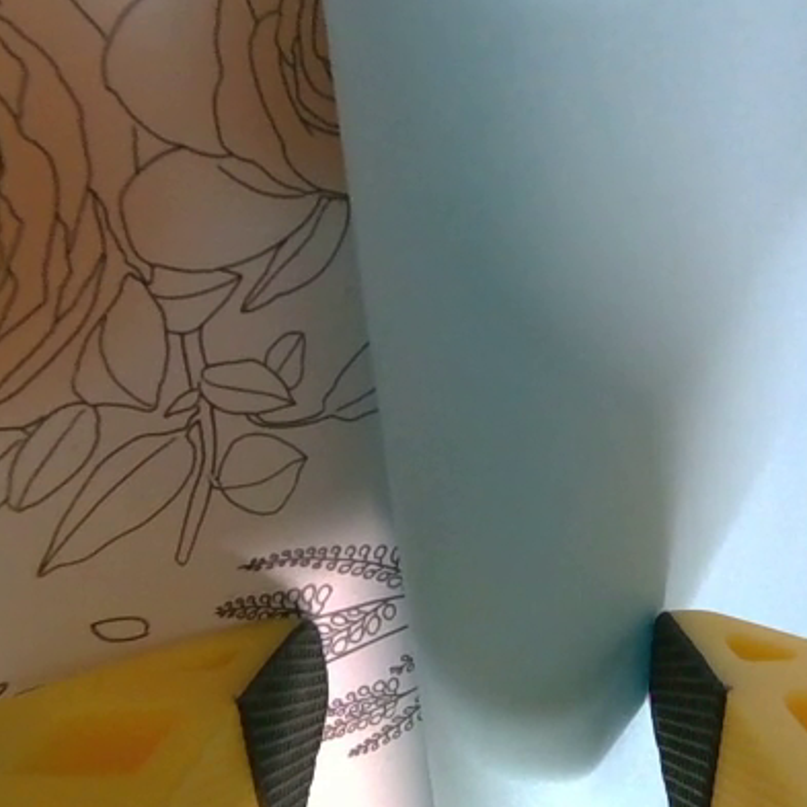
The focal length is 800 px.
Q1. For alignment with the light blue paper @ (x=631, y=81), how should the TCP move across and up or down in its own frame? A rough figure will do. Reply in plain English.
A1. Move 1cm right and 6cm up.

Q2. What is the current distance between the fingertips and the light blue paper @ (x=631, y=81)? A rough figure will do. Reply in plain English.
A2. About 6cm.

